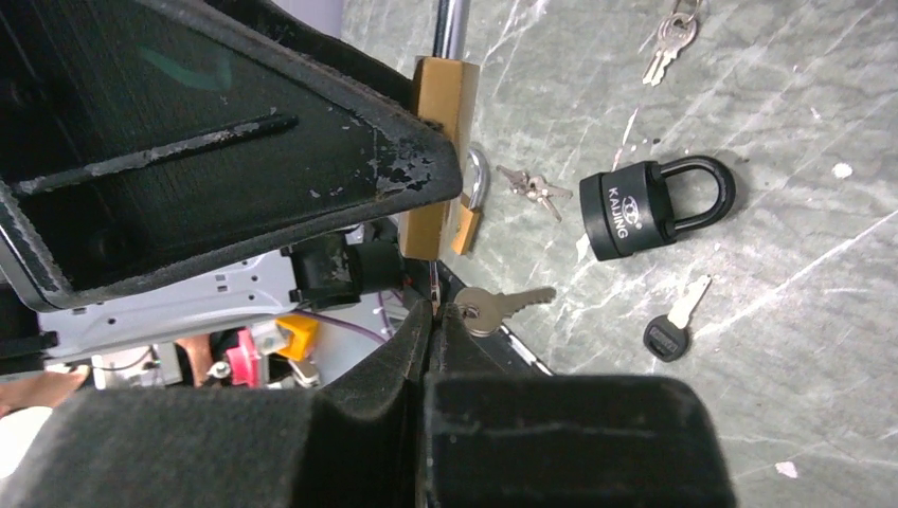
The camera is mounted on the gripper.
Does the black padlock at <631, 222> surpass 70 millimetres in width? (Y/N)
N

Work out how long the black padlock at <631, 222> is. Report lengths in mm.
87

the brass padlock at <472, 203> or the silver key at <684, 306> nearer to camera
silver key

